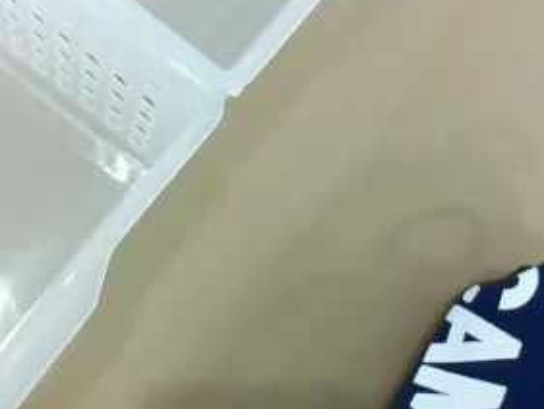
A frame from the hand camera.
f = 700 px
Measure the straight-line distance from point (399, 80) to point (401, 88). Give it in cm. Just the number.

0.4

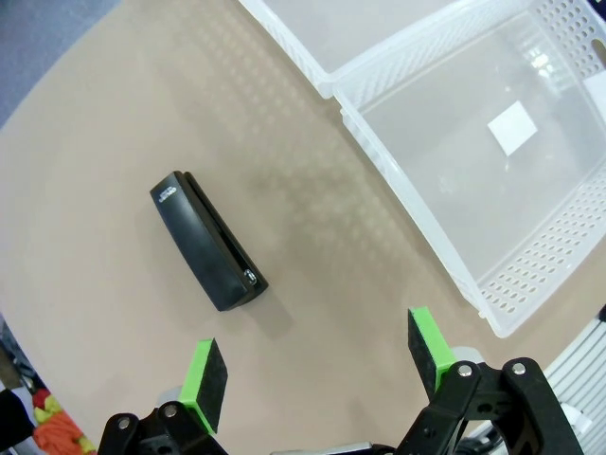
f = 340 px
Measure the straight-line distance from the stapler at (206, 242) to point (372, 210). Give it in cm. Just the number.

13.8

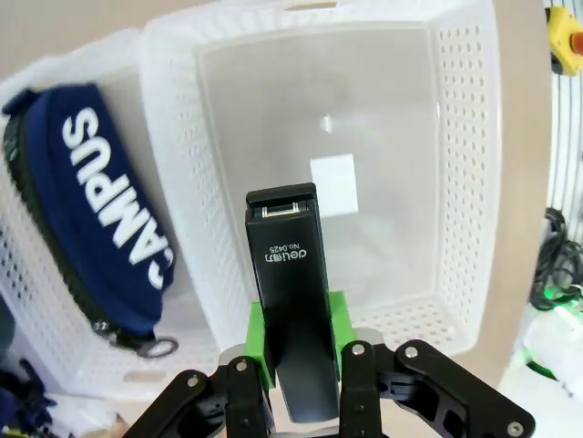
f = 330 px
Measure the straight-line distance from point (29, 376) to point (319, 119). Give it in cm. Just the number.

48.0

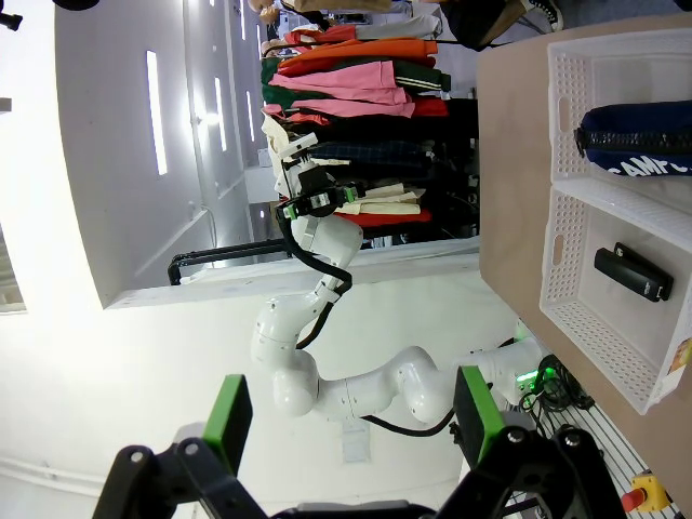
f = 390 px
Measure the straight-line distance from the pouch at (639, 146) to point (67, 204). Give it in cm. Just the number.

216.8

